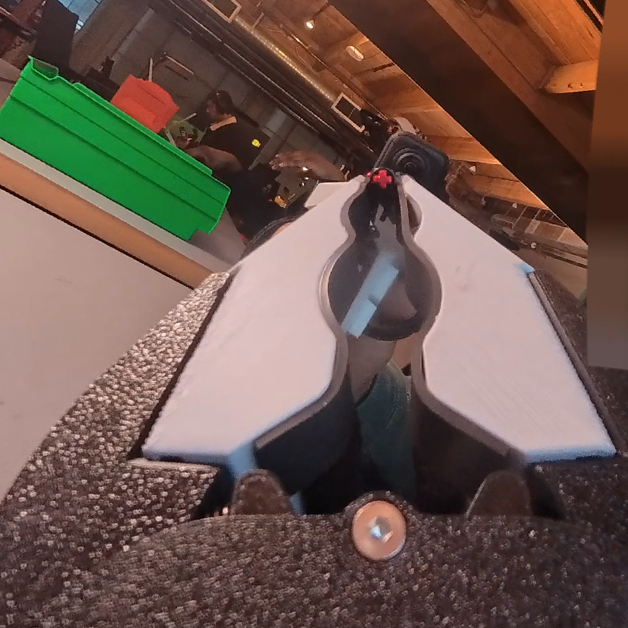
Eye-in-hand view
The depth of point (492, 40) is 147.7in.
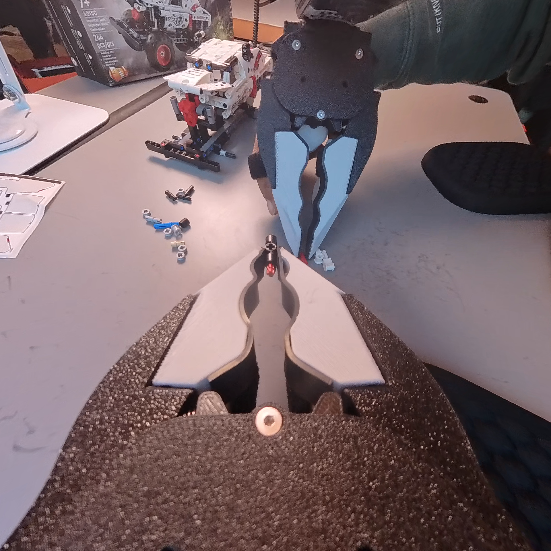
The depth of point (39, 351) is 6.4in.
